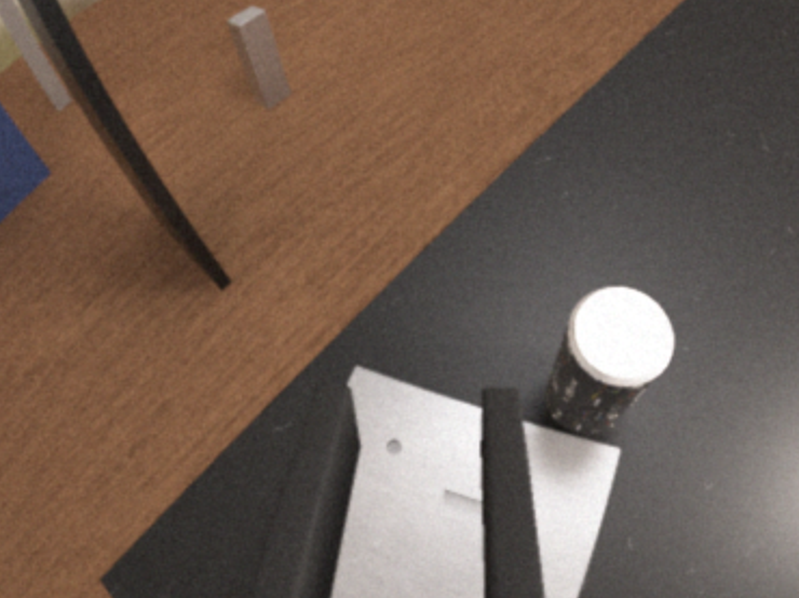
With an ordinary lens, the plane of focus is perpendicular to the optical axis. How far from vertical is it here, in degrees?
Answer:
60 deg
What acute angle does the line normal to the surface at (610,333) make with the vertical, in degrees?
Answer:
0 deg
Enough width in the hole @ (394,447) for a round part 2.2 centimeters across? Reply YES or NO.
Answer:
NO
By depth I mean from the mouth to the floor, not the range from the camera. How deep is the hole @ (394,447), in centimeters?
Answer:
0.7 centimeters
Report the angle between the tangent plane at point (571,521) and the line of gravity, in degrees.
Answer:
90 deg
